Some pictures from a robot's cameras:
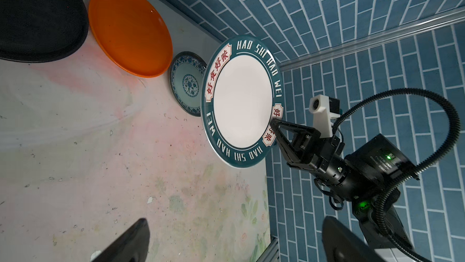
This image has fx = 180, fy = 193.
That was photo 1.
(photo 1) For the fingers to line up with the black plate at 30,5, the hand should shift 25.6 cm to the left.
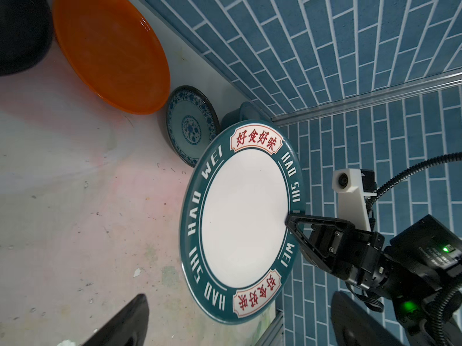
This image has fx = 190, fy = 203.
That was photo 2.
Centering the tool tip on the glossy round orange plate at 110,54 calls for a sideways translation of 17.2 cm to the left.
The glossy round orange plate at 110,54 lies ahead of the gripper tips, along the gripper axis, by 25.6 cm.
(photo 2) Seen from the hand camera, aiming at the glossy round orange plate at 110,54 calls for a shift up.
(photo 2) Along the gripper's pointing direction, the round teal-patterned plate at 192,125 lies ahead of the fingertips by 34.5 cm.
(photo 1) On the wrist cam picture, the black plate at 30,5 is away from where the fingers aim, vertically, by 11.3 cm up.
